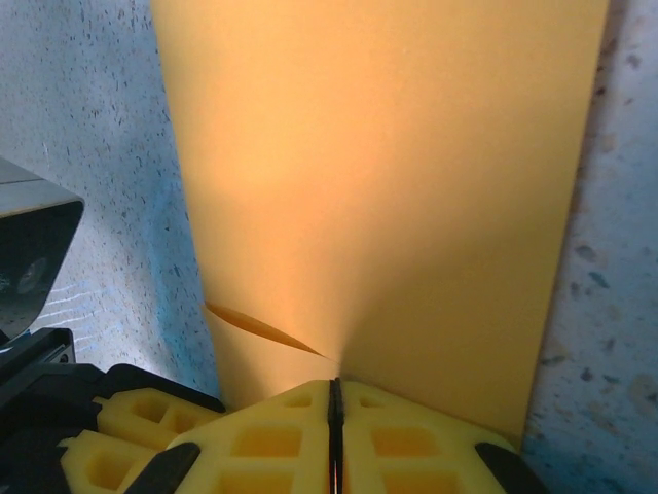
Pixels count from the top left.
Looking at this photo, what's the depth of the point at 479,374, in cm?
Roughly 6.7 cm
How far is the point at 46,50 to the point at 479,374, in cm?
Roughly 26.9 cm
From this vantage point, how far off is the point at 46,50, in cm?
Roughly 21.8 cm
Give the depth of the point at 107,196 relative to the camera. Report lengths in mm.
Roughly 193 mm
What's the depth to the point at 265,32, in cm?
Roughly 8.6 cm
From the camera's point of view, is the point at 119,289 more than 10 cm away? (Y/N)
Y
